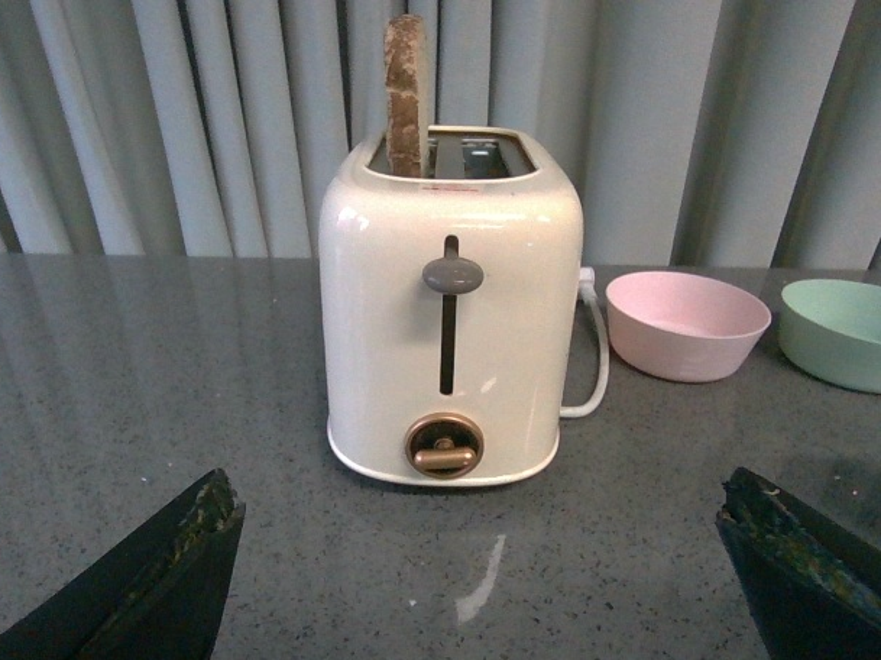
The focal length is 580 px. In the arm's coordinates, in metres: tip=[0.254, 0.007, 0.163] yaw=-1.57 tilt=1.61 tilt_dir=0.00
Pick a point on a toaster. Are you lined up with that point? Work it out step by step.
Toaster: at (449, 268)
Spot straight below the gripper: below the image
Error right in the image ≈ 0.004 m
Error up in the image ≈ 0.134 m
Image right, in the arm's axes = (cos(yaw), sin(yaw)) = (cos(-1.57), sin(-1.57)) = (0.001, -1.000)
Image up, in the arm's axes = (-sin(yaw), cos(yaw)) = (1.000, 0.001)
Move = error right × image right + error up × image up = 0.004 × (0.001, -1.000) + 0.134 × (1.000, 0.001) = (0.134, -0.004) m
Target = tip + move = (0.254, 0.007) + (0.134, -0.004) = (0.388, 0.003) m
Distance to move = √(0.134² + (-0.004)²) = 0.134 m
Lined up (within 0.02 m)? 0.134 ≥ 0.02, so no
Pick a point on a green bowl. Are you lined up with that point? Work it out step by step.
Green bowl: at (833, 358)
Spot straight below the gripper: below the image
Error right in the image ≈ 0.294 m
Error up in the image ≈ 0.278 m
Image right, in the arm's axes = (cos(yaw), sin(yaw)) = (cos(-1.57), sin(-1.57)) = (0.001, -1.000)
Image up, in the arm's axes = (-sin(yaw), cos(yaw)) = (1.000, 0.001)
Move = error right × image right + error up × image up = 0.294 × (0.001, -1.000) + 0.278 × (1.000, 0.001) = (0.278, -0.294) m
Target = tip + move = (0.254, 0.007) + (0.278, -0.294) = (0.532, -0.287) m
Distance to move = √(0.278² + (-0.294)²) = 0.405 m
Lined up (within 0.02 m)? 0.405 ≥ 0.02, so no
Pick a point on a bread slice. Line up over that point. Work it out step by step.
Bread slice: at (407, 44)
Spot straight below the gripper: below the image
Error right in the image ≈ -0.015 m
Error up in the image ≈ 0.243 m
Image right, in the arm's axes = (cos(yaw), sin(yaw)) = (cos(-1.57), sin(-1.57)) = (0.001, -1.000)
Image up, in the arm's axes = (-sin(yaw), cos(yaw)) = (1.000, 0.001)
Move = error right × image right + error up × image up = -0.015 × (0.001, -1.000) + 0.243 × (1.000, 0.001) = (0.243, 0.015) m
Target = tip + move = (0.254, 0.007) + (0.243, 0.015) = (0.497, 0.022) m
Distance to move = √(0.243² + 0.015²) = 0.243 m
Lined up before the move (within 0.02 m)? 0.243 ≥ 0.02, so no
